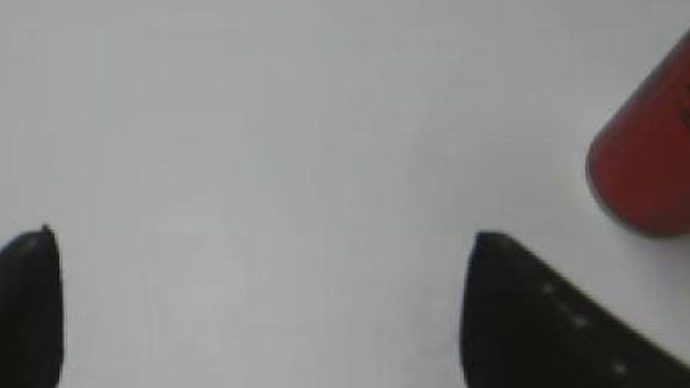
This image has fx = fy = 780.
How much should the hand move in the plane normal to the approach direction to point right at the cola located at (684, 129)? Right by 0.14 m and down by 0.03 m.
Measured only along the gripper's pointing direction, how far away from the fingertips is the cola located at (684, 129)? Approximately 0.14 m.
